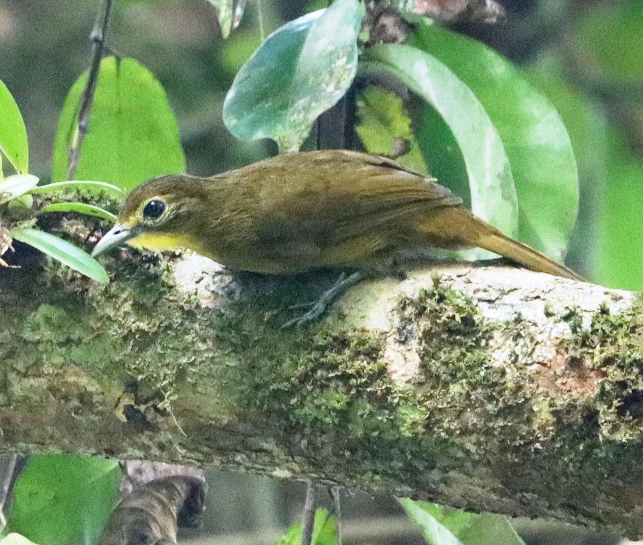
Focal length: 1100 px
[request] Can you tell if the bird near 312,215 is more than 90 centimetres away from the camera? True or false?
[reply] False
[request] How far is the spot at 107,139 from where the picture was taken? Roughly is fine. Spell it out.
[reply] Fifty-one centimetres
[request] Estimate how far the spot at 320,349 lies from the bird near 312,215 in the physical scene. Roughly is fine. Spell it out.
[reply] Six centimetres
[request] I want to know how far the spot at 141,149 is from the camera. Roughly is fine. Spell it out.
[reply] Fifty-one centimetres
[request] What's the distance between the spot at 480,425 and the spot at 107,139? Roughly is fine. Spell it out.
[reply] Twenty-five centimetres
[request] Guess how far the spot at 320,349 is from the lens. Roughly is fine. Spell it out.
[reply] Thirty-seven centimetres
